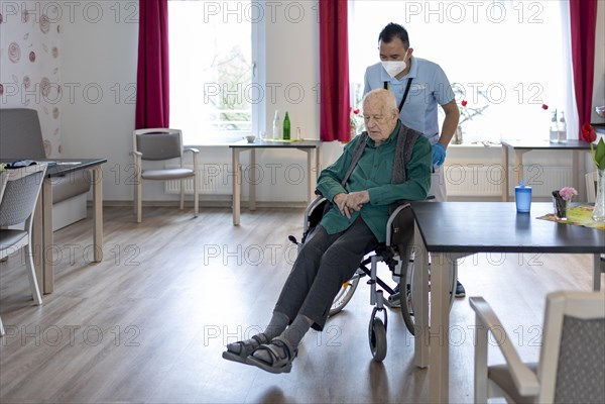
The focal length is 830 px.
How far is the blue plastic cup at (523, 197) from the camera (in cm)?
315.0
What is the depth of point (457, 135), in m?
7.398
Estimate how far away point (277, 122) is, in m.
7.180
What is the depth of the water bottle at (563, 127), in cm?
685.5
